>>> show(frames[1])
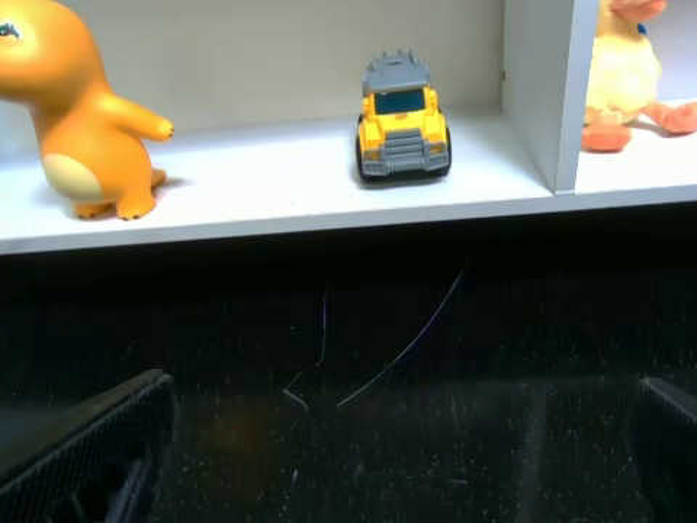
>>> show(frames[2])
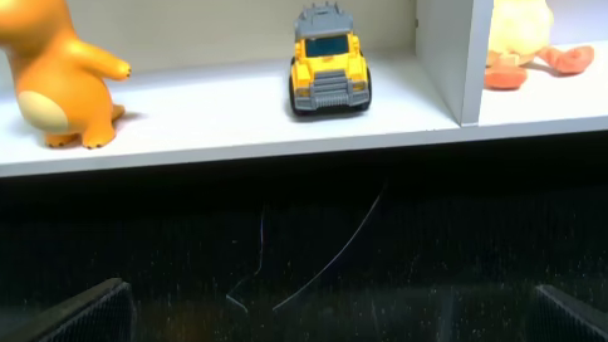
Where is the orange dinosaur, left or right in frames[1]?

left

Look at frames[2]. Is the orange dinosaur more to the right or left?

left

